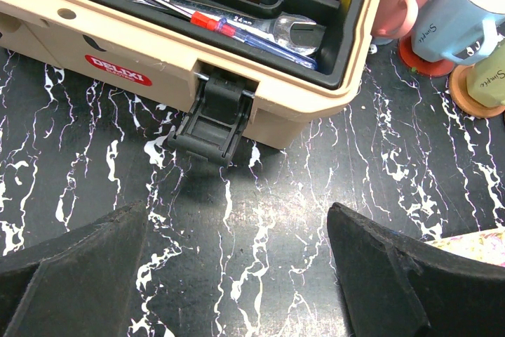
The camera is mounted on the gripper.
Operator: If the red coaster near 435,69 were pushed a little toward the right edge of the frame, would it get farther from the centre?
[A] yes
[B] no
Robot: A
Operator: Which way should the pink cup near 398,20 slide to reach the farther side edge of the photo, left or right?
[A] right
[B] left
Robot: B
